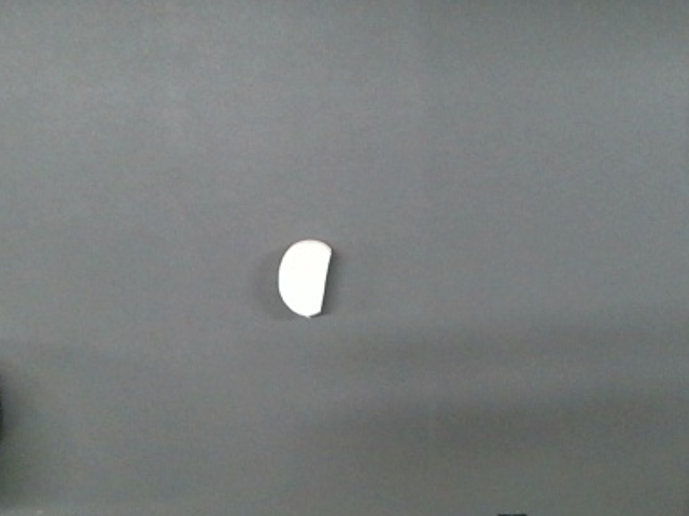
The spot at pixel (178, 305) is at a depth of 61 centimetres.
Judging by eye, the spot at pixel (497, 332) is 62 centimetres from the camera.
A string stretched from the spot at pixel (625, 110) to the spot at pixel (497, 332) would measure 23 centimetres.
